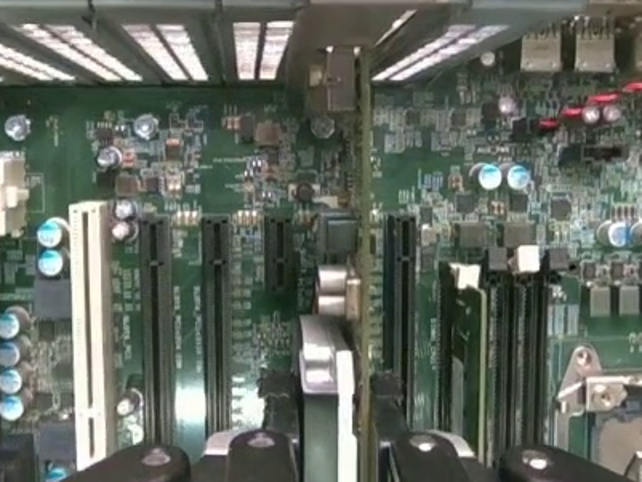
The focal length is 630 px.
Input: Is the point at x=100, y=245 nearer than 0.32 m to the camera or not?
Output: yes
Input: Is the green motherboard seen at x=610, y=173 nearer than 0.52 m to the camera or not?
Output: yes
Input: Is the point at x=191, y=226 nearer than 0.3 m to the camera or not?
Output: yes
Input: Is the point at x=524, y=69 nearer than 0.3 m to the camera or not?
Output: yes
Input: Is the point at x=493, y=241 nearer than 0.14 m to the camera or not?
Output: no
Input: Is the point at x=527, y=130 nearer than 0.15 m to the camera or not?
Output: no
